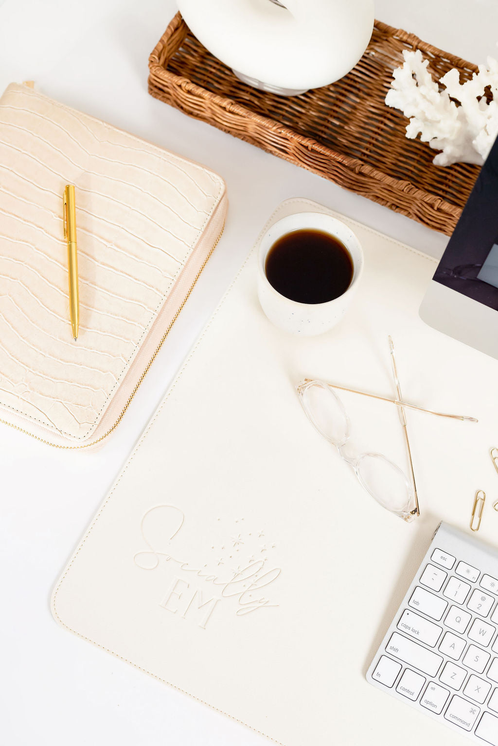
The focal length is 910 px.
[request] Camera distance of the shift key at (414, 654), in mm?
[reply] 679 mm
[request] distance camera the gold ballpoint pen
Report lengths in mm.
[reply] 701 mm
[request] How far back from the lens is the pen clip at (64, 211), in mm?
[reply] 711 mm
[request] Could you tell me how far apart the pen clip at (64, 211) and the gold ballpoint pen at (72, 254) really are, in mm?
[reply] 37 mm
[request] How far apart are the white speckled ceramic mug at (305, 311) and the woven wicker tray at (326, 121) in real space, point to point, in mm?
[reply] 201 mm
